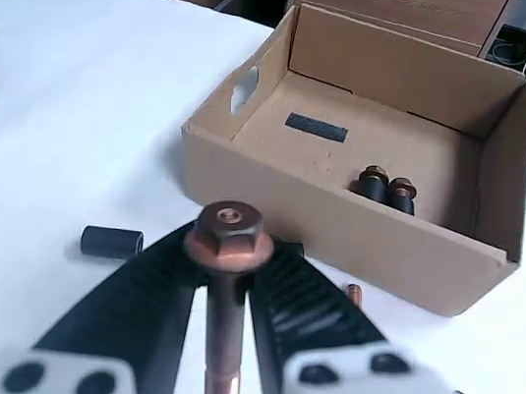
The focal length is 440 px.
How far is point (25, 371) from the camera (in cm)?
7.4
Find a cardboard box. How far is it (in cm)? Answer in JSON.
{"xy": [429, 112], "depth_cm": 37.6}
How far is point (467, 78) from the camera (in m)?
0.34
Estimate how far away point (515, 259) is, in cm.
21.8
